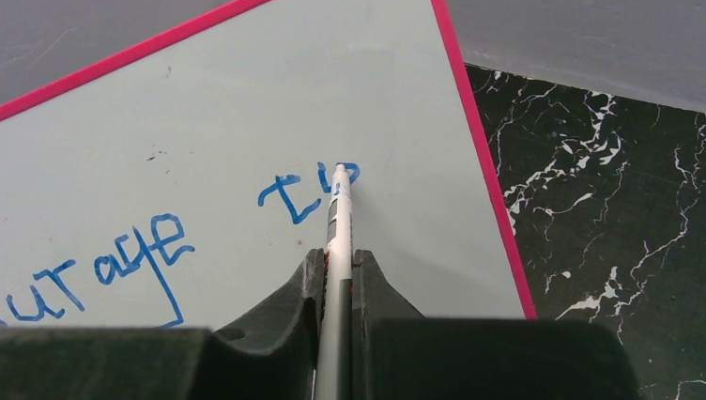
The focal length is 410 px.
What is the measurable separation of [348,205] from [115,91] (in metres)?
0.12

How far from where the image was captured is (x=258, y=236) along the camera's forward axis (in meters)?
0.21

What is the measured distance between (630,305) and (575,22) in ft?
0.84

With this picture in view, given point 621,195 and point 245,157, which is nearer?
point 245,157

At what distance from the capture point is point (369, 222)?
0.20m

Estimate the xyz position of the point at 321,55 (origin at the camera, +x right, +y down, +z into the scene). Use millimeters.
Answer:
(-14, -63, 179)

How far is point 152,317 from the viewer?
222 mm

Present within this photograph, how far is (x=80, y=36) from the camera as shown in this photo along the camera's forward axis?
1.902 feet

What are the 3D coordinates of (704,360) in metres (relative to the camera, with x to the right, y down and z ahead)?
(0.230, 0.105, 0.255)

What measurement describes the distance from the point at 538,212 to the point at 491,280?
0.534 ft

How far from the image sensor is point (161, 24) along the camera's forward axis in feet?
2.17

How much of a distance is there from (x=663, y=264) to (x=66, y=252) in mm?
389

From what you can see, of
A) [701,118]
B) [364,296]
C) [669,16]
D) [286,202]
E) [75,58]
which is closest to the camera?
[364,296]

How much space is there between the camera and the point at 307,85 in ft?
0.60

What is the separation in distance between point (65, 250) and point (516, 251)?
0.23 metres

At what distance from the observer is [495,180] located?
19.3 cm

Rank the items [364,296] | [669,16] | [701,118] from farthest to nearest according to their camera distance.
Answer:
1. [701,118]
2. [669,16]
3. [364,296]

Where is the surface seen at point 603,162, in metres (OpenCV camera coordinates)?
(0.220, -0.032, 0.351)

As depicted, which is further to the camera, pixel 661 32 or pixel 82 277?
pixel 661 32

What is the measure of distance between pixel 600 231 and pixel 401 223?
0.696 ft

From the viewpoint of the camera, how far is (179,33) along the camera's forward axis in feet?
0.59

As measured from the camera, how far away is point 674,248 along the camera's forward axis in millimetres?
297
